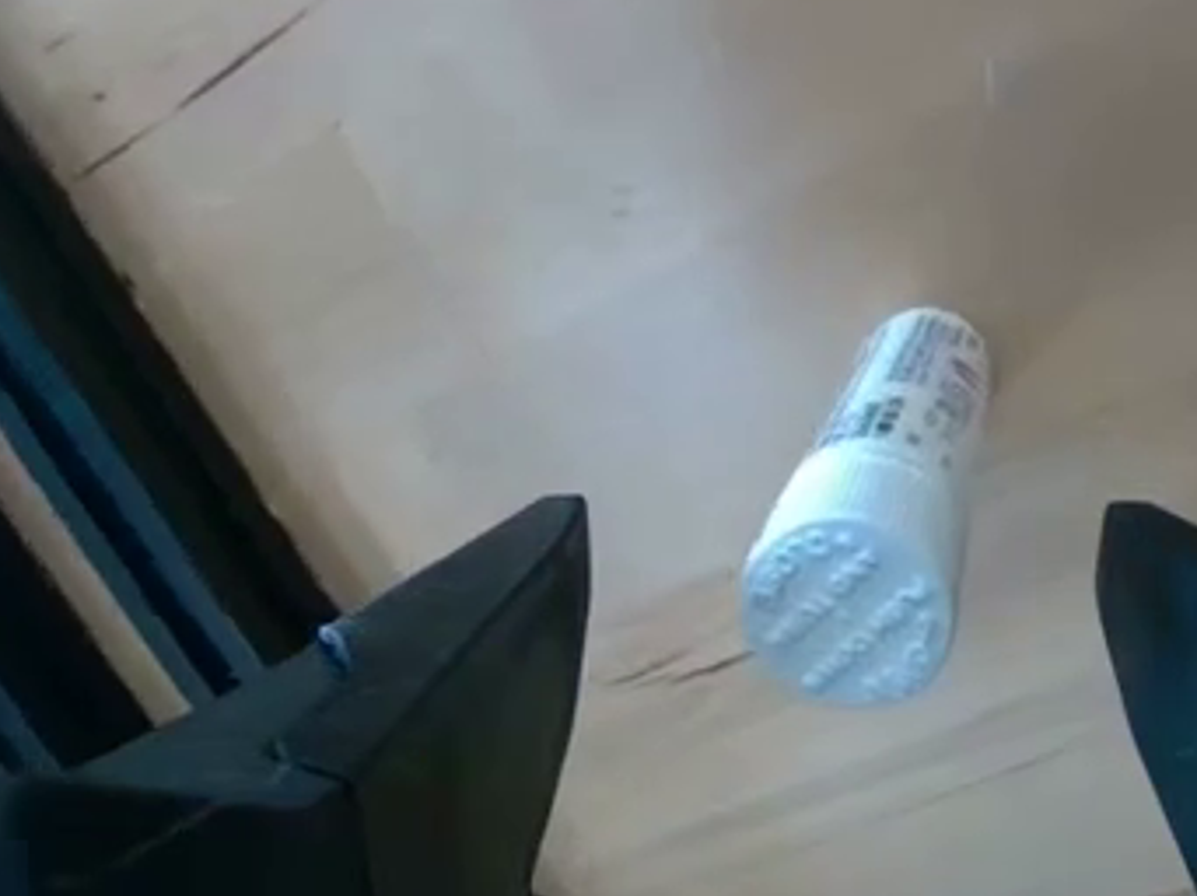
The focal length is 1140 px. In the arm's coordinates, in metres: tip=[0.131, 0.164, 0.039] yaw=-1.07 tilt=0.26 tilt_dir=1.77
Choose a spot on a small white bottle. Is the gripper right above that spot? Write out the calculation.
Small white bottle: pixel (873, 533)
Spot straight below the gripper: (867, 556)
Offset right in the image ~ 0.002 m
Offset up in the image ~ 0.008 m
Image right, in the arm's axes = (cos(yaw), sin(yaw)) = (cos(-1.07), sin(-1.07)) = (0.480, -0.877)
Image up, in the arm's axes = (-sin(yaw), cos(yaw)) = (0.877, 0.480)
Move = offset right * image right + offset up * image up = 0.002 * (0.480, -0.877) + 0.008 * (0.877, 0.480) = (0.008, 0.002) m
New position = tip + move = (0.131, 0.164) + (0.008, 0.002) = (0.139, 0.166) m
Distance to move = sqrt(0.008**2 + 0.002**2) = 0.008 m
Lined up (within 0.02 m)? 0.008 < 0.02, so yes
